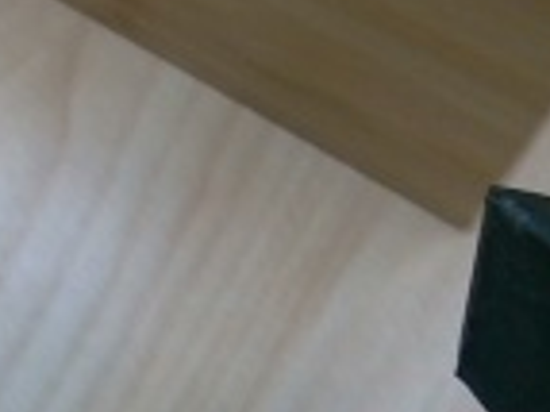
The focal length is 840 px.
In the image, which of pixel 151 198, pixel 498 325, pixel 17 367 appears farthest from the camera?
pixel 151 198

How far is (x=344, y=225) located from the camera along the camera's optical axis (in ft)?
0.585

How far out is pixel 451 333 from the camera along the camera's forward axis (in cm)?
16.9

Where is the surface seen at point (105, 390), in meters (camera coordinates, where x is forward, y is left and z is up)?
(0.150, 0.031, -0.034)

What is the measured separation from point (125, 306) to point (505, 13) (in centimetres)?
8.3

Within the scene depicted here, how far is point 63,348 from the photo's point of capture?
152 mm

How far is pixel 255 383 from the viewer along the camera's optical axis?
0.156 m

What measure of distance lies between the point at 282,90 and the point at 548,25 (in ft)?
0.190

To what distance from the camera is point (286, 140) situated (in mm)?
188

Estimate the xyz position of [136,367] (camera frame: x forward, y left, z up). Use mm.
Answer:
(153, 26, -30)

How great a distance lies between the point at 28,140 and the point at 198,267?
47 millimetres

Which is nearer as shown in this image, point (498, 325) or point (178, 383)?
point (498, 325)

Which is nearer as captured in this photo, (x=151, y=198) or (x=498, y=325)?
(x=498, y=325)

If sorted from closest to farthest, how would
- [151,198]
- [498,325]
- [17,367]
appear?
1. [498,325]
2. [17,367]
3. [151,198]

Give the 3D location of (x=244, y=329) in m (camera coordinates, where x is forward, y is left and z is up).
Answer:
(0.161, 0.006, -0.024)

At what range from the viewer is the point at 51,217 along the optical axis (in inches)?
6.59

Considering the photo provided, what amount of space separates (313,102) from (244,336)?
0.169 ft

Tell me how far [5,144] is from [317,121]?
2.63 inches

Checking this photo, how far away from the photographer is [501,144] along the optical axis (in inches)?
6.32

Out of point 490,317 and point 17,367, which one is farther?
point 17,367

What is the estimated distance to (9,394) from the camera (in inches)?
5.73

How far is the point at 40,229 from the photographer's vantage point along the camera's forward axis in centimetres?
16.6

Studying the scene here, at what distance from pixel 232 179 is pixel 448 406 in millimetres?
62
